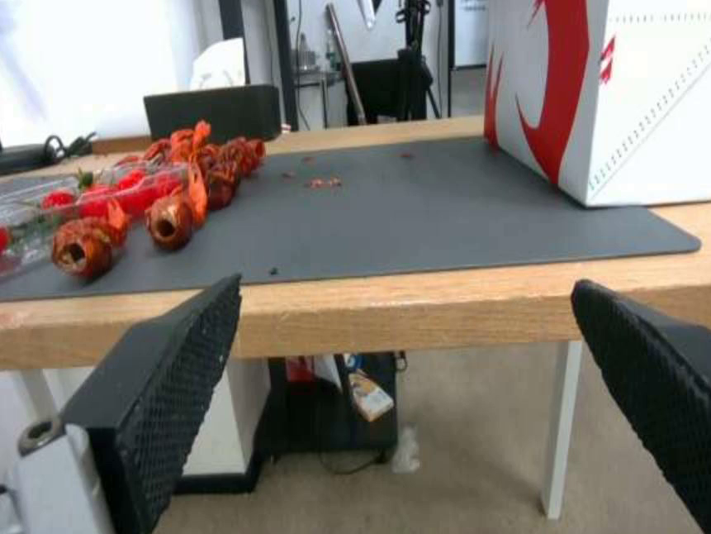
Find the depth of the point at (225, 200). It's roughly 394 mm from the lens.
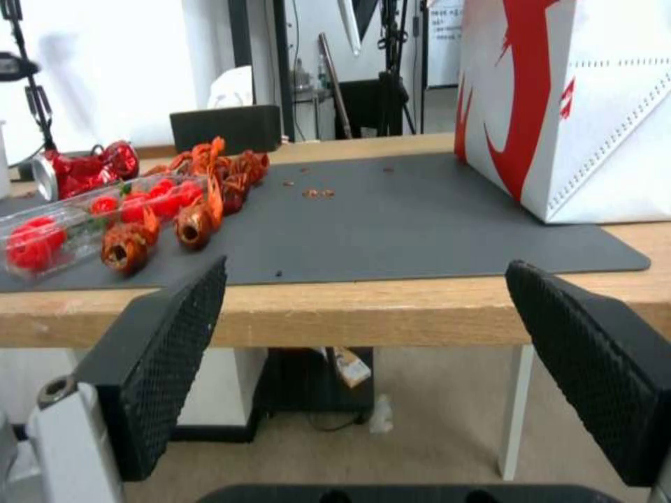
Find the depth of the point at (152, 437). It's roughly 74 mm from the lens.
